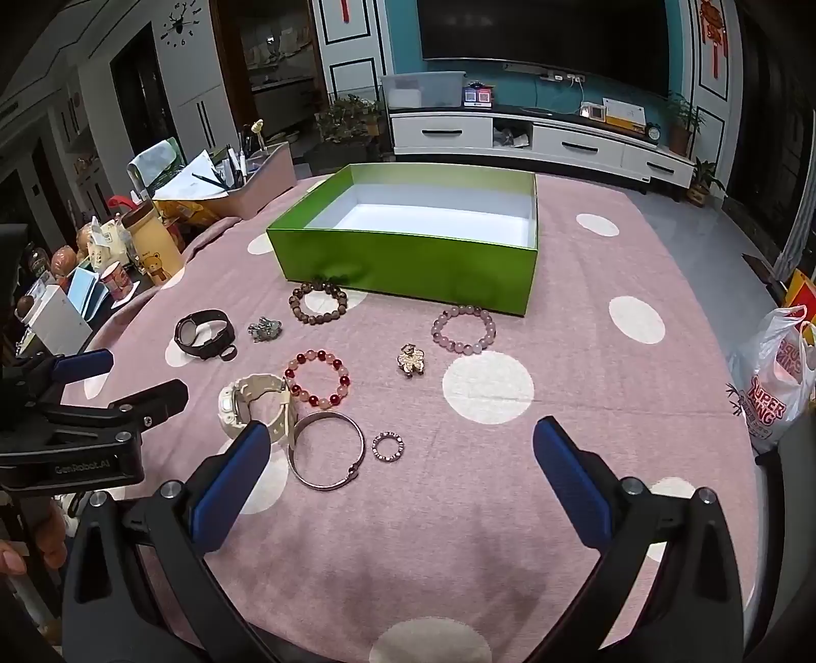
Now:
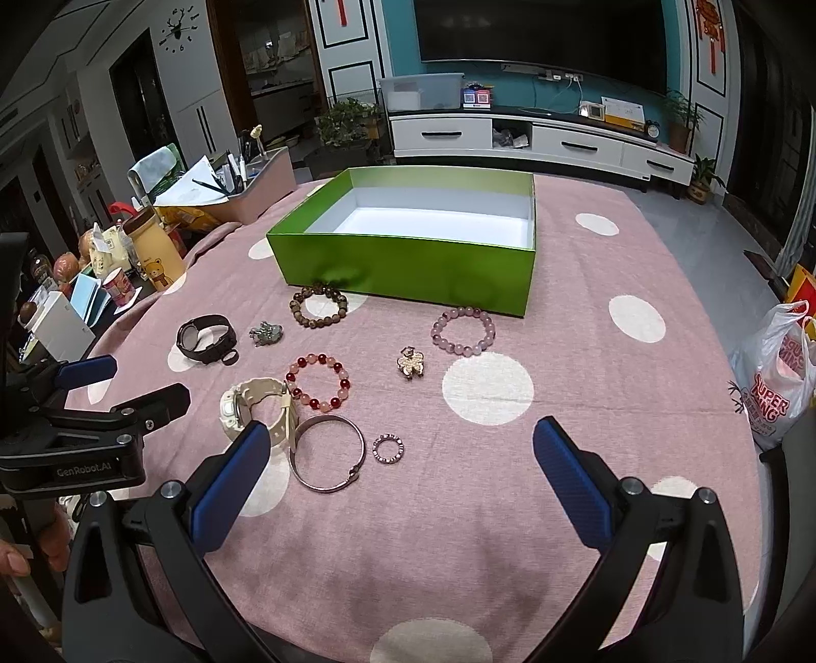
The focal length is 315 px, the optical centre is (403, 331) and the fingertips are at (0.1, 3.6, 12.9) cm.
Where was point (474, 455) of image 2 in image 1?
[474, 454]
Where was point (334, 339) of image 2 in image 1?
[333, 335]
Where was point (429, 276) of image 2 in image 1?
[430, 273]
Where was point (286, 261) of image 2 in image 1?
[286, 256]
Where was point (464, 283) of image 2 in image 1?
[466, 282]
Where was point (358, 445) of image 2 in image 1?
[357, 443]
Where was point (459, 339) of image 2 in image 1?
[459, 337]
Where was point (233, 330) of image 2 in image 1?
[231, 326]
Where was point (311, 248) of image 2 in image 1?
[311, 244]
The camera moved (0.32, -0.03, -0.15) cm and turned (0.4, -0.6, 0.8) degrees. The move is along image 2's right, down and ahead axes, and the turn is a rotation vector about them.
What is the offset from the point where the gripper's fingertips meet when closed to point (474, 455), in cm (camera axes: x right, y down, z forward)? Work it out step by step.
In image 1: (474, 454)
Lens distortion: small
Without the rotation = (474, 454) rotated by (-0.4, 0.6, -0.8) degrees = (479, 456)
Parallax in x = 479 − 474 = 5 px, too small to triangulate
Depth by eye ≈ 20.1 cm
Right of the camera ≈ 4.9 cm
Down from the camera ≈ 8.6 cm
Offset = (right, down, depth) − fingertips = (4.9, 8.6, 20.1) − (0.1, 3.6, 12.9) = (4.8, 5.0, 7.2) cm
Is that point where the fingertips would close? no
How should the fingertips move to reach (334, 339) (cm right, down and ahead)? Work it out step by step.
In image 1: (333, 335)
Lens distortion: small
Without the rotation = (333, 335) rotated by (-0.4, 0.6, -0.8) degrees = (337, 338)
Parallax in x = 337 − 334 = 3 px, too small to triangulate
Depth by eye ≈ 29.3 cm
Right of the camera ≈ -6.6 cm
Down from the camera ≈ 0.8 cm
Offset = (right, down, depth) − fingertips = (-6.6, 0.8, 29.3) − (0.1, 3.6, 12.9) = (-6.7, -2.8, 16.4) cm
Is that point where the fingertips would close? no
